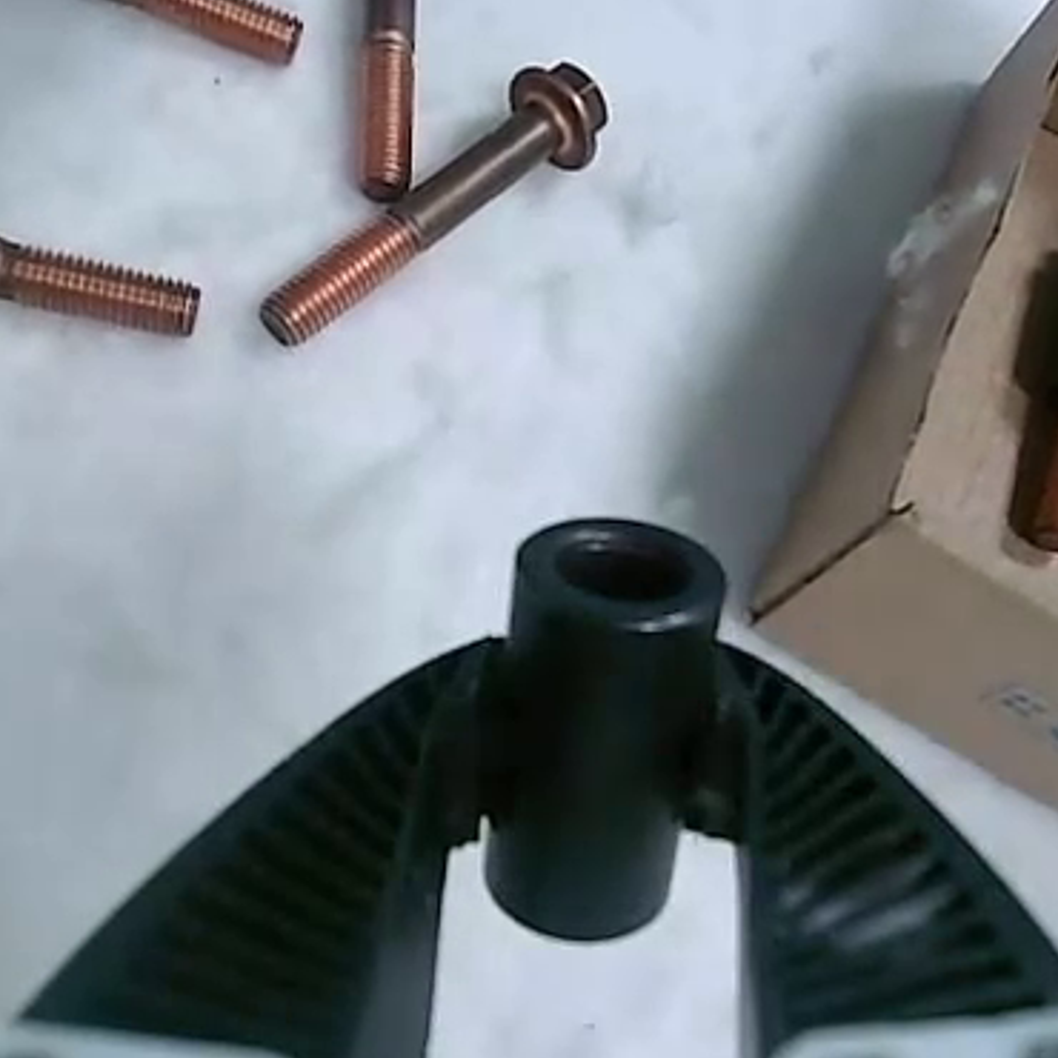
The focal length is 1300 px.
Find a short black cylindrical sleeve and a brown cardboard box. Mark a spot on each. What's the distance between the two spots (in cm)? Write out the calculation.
Short black cylindrical sleeve: pixel (601, 739), depth ≈ 11.7 cm
Brown cardboard box: pixel (907, 481), depth ≈ 17.7 cm
Offset across the image ≈ 4.8 cm
Depth offset = 17.7 - 11.7 = 6.0 cm
Total distance = √(offset across the image² + depth offset²) = √(4.8² + 6.0²) = 7.7 cm
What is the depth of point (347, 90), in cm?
23.5
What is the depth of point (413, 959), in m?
0.10
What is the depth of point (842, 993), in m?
0.09
